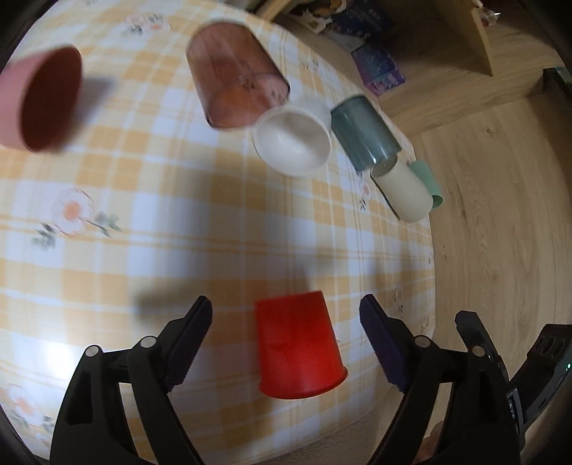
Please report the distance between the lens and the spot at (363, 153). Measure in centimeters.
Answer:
Its depth is about 25.4 centimeters.
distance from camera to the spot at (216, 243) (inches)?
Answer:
Close to 6.0 inches.
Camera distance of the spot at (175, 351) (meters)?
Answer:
About 0.067 meters from the camera.
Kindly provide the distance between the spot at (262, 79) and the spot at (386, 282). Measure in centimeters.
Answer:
I'd say 28.8 centimeters.
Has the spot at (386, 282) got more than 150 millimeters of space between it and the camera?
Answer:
Yes.
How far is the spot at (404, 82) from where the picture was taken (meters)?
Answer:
Maybe 0.437 meters.
